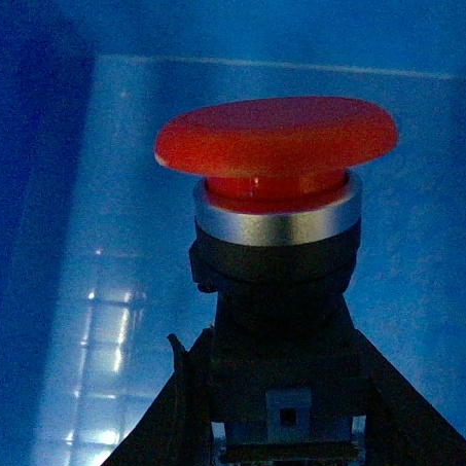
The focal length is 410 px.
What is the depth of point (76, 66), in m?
0.246
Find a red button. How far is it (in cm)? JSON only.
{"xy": [273, 149], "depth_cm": 6.1}
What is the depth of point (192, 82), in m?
0.249
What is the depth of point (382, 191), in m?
0.237
